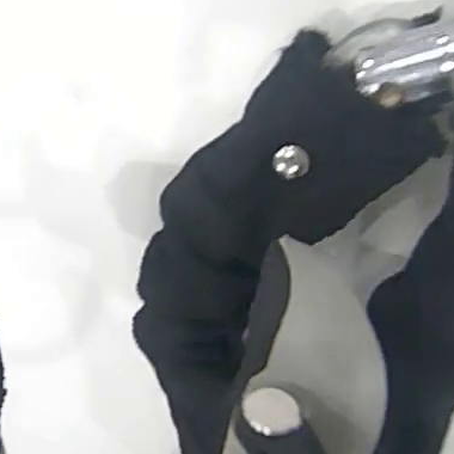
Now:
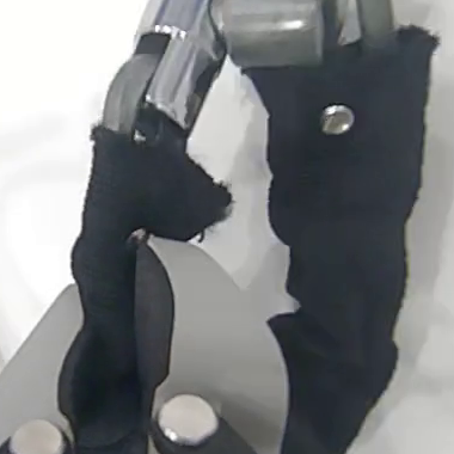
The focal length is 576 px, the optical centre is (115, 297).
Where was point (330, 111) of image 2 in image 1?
moved
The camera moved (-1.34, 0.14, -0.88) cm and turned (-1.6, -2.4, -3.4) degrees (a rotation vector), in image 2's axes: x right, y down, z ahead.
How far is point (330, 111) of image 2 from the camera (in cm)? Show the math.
Match in image 1: it moved, so can't triangulate
Estimated depth ≈ 10.3 cm
